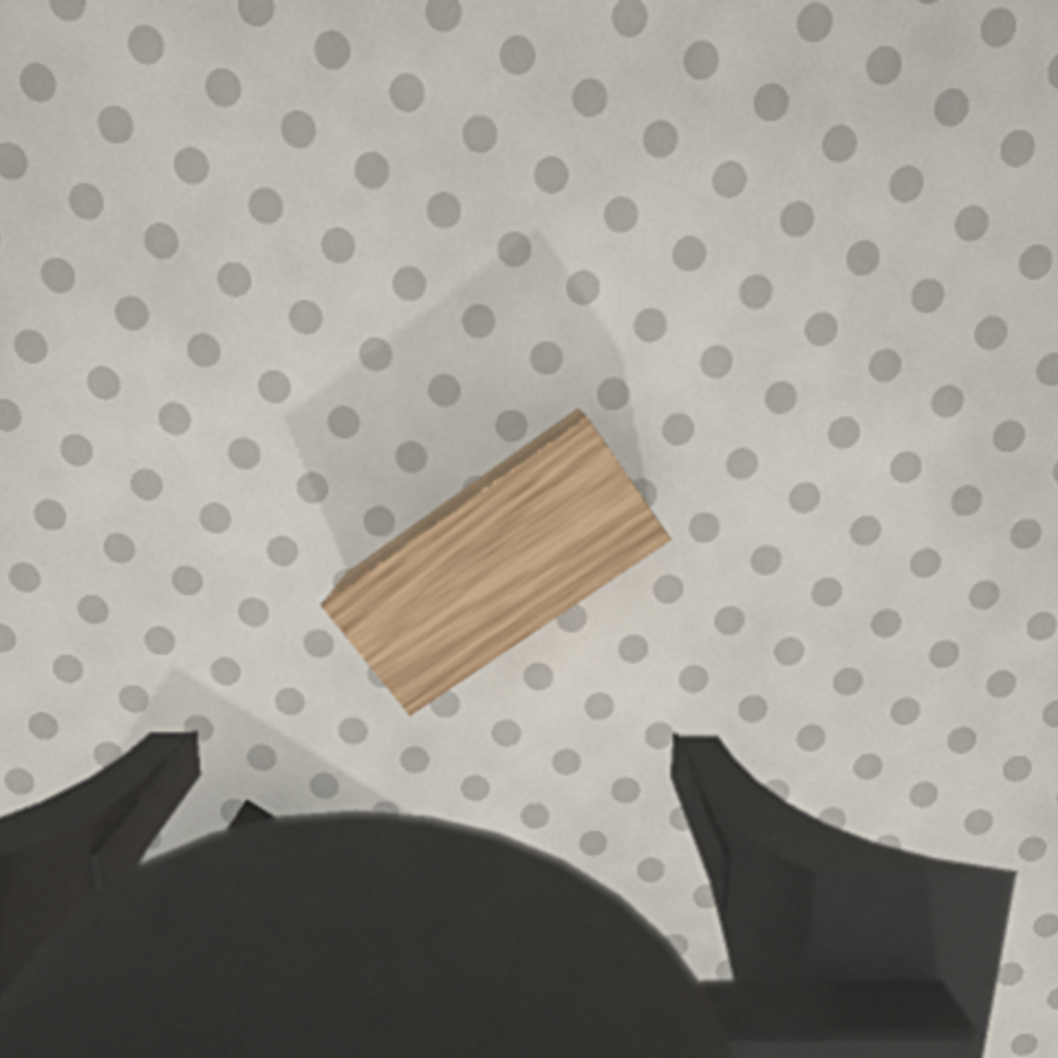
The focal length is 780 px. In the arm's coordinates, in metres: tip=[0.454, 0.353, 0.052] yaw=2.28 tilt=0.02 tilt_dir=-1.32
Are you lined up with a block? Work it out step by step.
Block: at (494, 563)
Spot straight below the gripper: (475, 578)
Offset right in the image ≈ 0.005 m
Offset up in the image ≈ 0.004 m
Image right, in the arm's axes = (cos(yaw), sin(yaw)) = (cos(2.28), sin(2.28)) = (-0.651, 0.759)
Image up, in the arm's axes = (-sin(yaw), cos(yaw)) = (-0.759, -0.651)
Move = offset right * image right + offset up * image up = 0.005 * (-0.651, 0.759) + 0.004 * (-0.759, -0.651) = (-0.006, 0.001) m
Target = tip + move = (0.454, 0.353) + (-0.006, 0.001) = (0.448, 0.354) m
Distance to move = sqrt((-0.006)^2 + 0.001^2) = 0.006 m
Lined up (within 0.02 m)? 0.006 < 0.02, so yes
